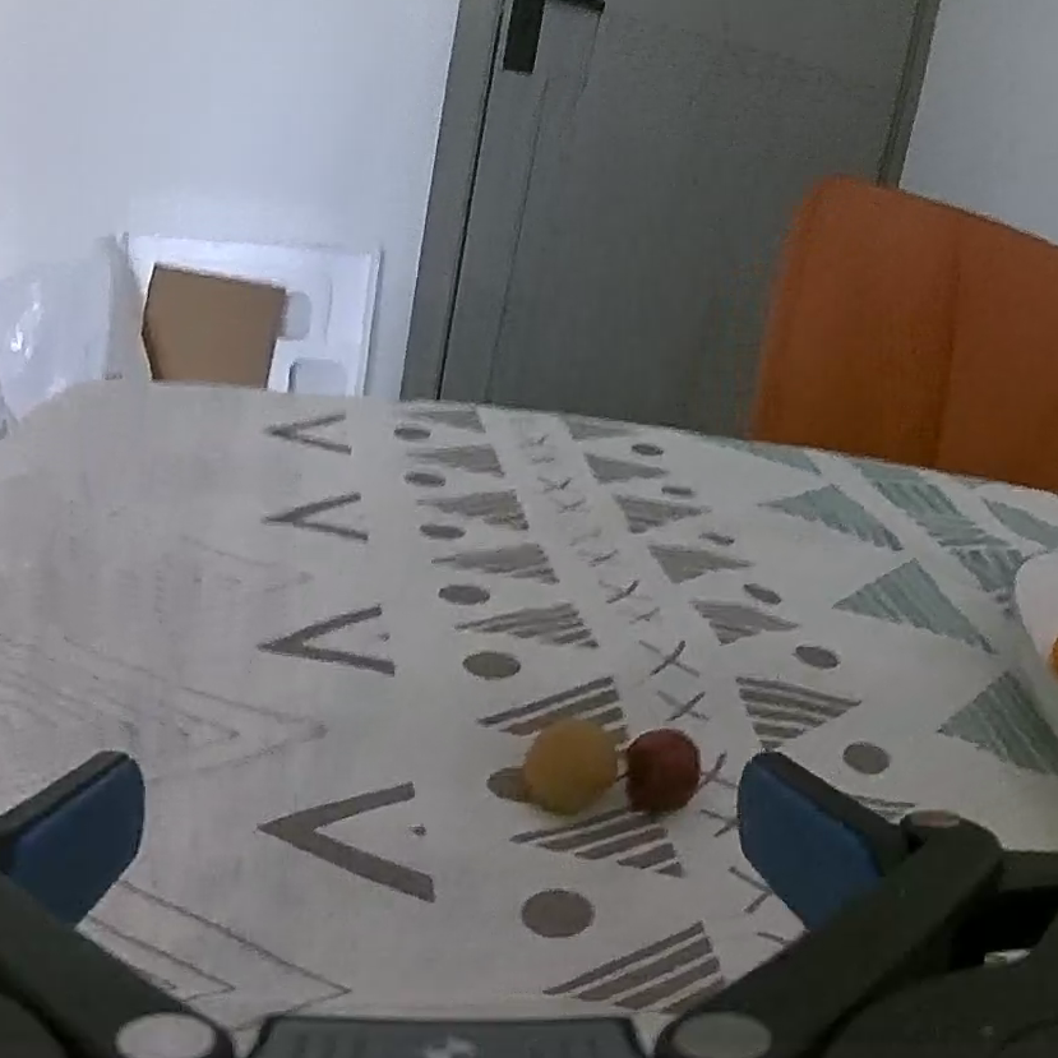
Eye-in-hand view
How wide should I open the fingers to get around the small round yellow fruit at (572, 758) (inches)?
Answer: To grasp the small round yellow fruit at (572, 758), the gripper must open about 1.1 inches.
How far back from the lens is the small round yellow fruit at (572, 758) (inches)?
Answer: From the lens, the small round yellow fruit at (572, 758) is about 10.4 inches away.
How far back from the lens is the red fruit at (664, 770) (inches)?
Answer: The red fruit at (664, 770) has a depth from the camera of 10.5 inches.
